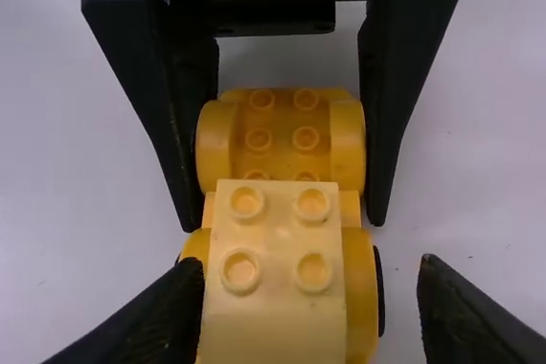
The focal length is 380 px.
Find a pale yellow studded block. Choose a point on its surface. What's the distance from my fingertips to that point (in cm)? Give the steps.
Where the fingertips would meet: pixel (310, 277), depth ≈ 9.5 cm
Pale yellow studded block: pixel (275, 309), depth ≈ 8.3 cm
Ahead = object depth - fingertip depth = 8.3 - 9.5 = -1.2 cm
Right of the fingertips ≈ -0.8 cm
Down from the fingertips ≈ 0.3 cm
Distance = √(ahead² + right² + down²) = √((-1.2)² + (-0.8)² + 0.3²) = 1.5 cm
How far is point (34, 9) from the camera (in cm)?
20.2
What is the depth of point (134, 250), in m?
0.137
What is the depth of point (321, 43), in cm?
18.1
